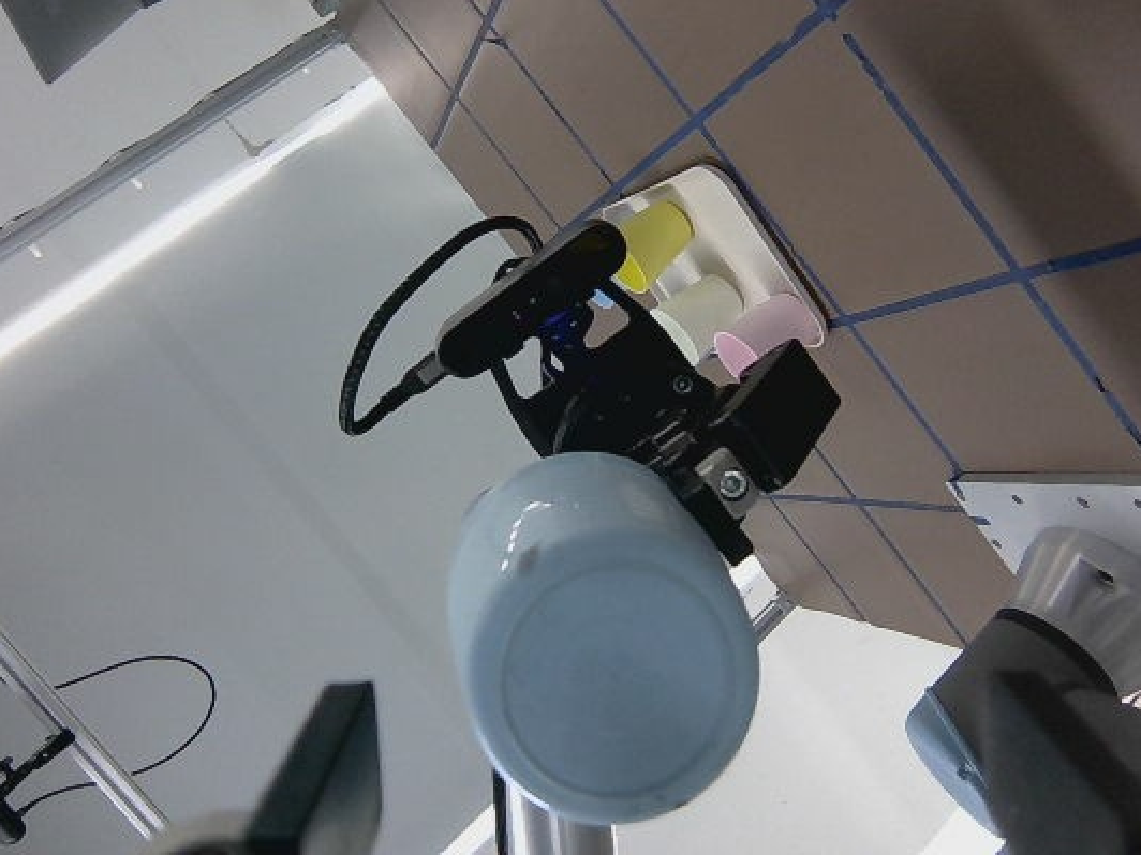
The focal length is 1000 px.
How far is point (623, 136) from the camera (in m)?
1.062
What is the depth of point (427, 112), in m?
1.449
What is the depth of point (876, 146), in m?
0.764
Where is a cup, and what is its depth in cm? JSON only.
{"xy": [781, 318], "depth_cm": 98.1}
